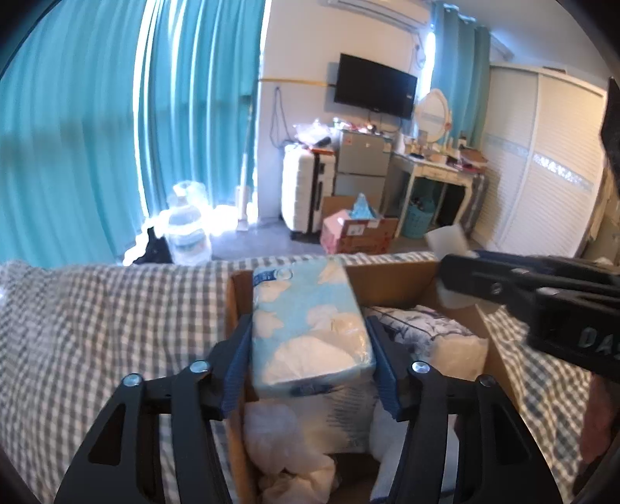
Input: closer one? the tissue pack at x=310, y=330 / the spot at pixel x=334, y=181
A: the tissue pack at x=310, y=330 B: the spot at pixel x=334, y=181
Output: A
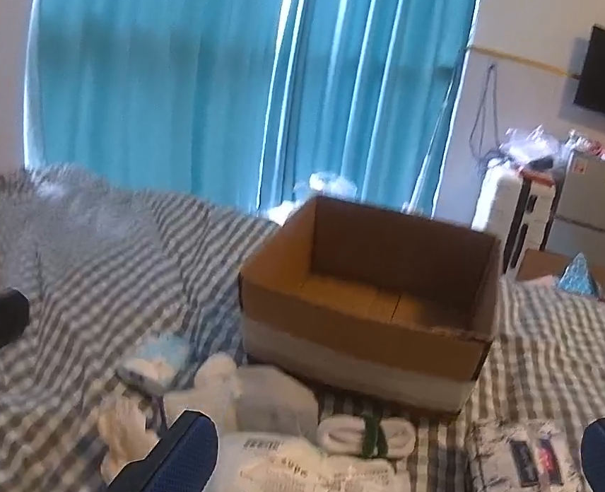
Input: closer one? the spot at pixel x=521, y=24 / the spot at pixel x=471, y=190
A: the spot at pixel x=471, y=190 B: the spot at pixel x=521, y=24
Output: B
